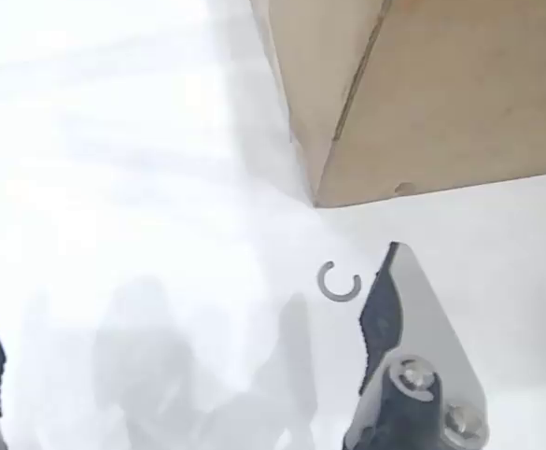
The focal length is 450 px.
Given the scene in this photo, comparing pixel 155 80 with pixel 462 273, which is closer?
pixel 462 273

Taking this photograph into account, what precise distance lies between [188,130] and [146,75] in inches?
1.88

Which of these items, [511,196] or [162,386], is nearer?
[162,386]

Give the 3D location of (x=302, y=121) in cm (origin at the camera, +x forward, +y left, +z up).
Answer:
(20.8, -1.3, 4.6)

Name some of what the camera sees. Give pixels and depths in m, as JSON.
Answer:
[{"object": "small metal C-shaped clip", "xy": [336, 281], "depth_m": 0.207}]

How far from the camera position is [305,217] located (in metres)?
0.22

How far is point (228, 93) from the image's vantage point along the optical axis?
246mm

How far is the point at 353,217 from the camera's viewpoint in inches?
8.68

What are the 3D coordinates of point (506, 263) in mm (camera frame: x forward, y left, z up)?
(216, -99, -17)

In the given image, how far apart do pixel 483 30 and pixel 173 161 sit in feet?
0.47

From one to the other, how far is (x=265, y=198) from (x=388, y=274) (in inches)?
4.28

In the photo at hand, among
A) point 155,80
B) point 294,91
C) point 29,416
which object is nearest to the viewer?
point 29,416

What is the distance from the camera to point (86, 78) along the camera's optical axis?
0.806ft

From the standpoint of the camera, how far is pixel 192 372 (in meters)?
0.18

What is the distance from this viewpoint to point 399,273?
0.12m

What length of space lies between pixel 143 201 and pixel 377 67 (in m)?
0.13

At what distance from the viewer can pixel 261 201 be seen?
221 mm

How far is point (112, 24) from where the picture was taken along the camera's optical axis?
26.5 centimetres
